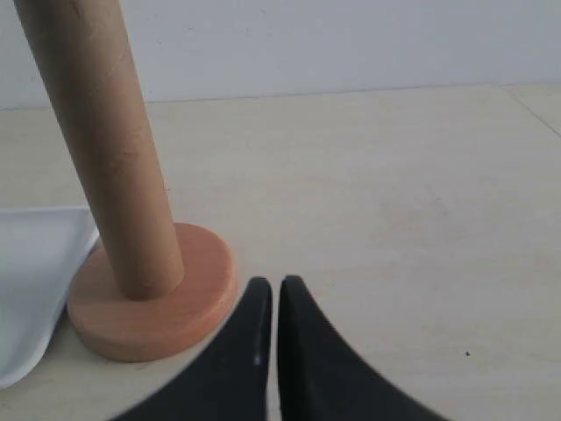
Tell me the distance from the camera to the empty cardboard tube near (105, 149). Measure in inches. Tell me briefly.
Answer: Its depth is about 9.6 inches.
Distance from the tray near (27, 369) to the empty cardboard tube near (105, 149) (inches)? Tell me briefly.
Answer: 6.3 inches
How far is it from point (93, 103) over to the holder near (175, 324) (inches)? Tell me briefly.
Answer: Approximately 6.0 inches.
